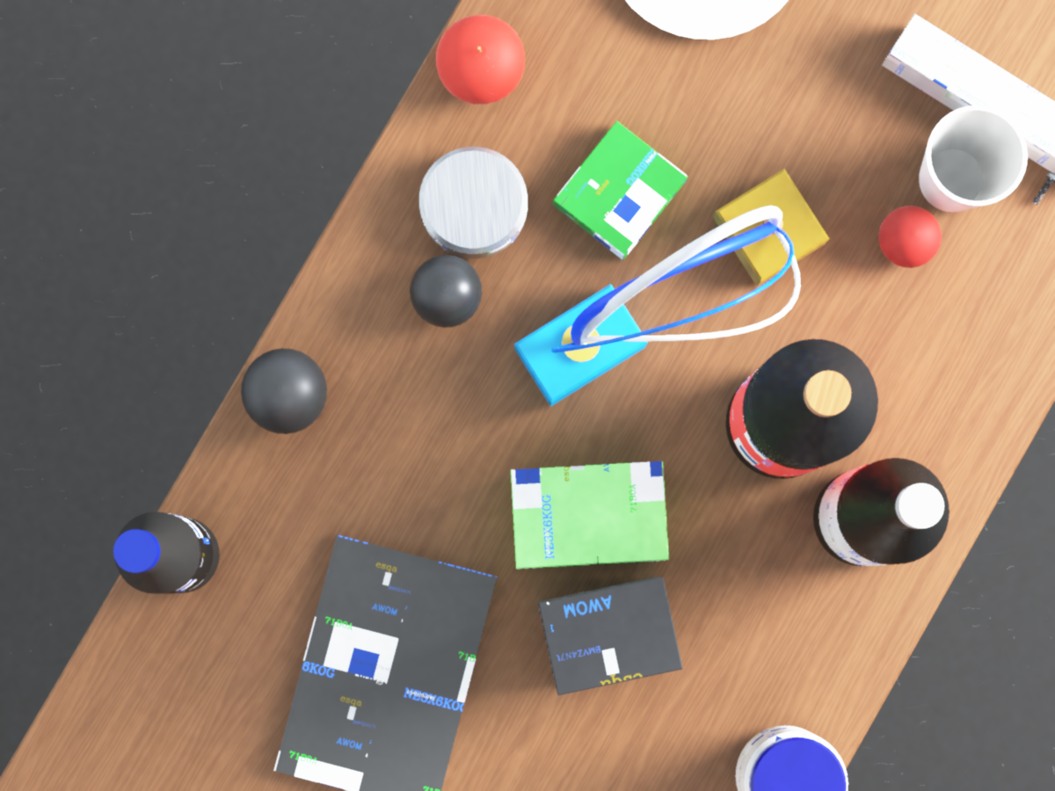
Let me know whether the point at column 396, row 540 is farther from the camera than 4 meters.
No
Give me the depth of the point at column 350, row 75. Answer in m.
~2.73 meters
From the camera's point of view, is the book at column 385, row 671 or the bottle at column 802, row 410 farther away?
The book
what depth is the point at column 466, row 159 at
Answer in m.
~1.94 meters
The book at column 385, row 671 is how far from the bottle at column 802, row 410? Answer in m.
~0.44 meters
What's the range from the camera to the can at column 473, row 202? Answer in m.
~1.94 meters
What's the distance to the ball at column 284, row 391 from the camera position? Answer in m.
~1.90 meters
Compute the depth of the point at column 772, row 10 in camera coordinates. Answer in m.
~1.97 meters
